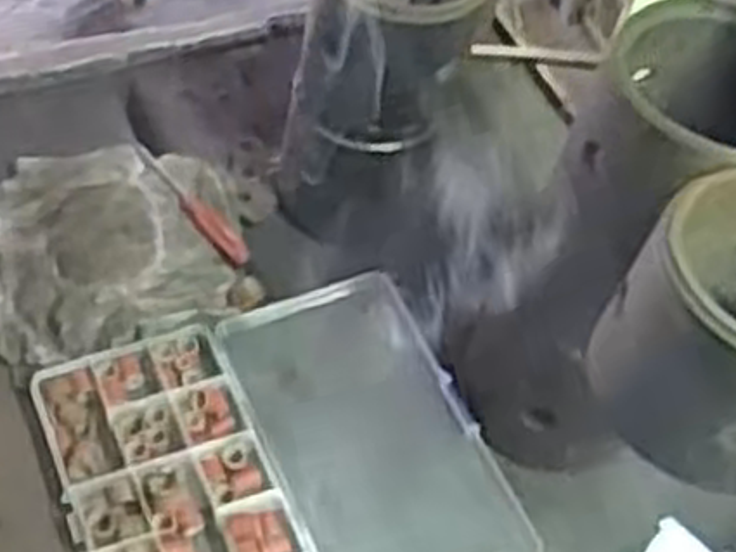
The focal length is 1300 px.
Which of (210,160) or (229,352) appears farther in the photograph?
(210,160)

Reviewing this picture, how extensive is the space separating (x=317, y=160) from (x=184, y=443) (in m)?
0.17

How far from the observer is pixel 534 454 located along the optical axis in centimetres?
65.3

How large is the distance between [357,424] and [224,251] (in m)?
0.13

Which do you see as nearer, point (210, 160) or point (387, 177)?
point (387, 177)

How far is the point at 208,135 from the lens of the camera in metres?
0.76

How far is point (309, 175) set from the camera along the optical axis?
70.6 centimetres

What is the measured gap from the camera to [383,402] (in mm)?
668

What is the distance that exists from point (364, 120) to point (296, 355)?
127 millimetres

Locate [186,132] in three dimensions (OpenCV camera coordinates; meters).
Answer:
(-0.108, -0.085, 0.762)

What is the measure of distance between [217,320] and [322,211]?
8.5 centimetres

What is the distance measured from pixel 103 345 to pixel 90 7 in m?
1.93

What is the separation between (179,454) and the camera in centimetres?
62.3

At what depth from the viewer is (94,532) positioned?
60.2 centimetres

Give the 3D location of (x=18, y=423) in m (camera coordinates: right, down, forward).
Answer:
(-0.177, 0.076, 0.644)

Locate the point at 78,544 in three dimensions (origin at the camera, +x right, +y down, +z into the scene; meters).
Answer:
(-0.135, 0.126, 0.598)

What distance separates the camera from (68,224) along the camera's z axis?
70.2 cm

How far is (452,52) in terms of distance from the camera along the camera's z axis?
64.2 centimetres

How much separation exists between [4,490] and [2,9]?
6.460 feet

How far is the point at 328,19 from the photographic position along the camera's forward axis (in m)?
0.66
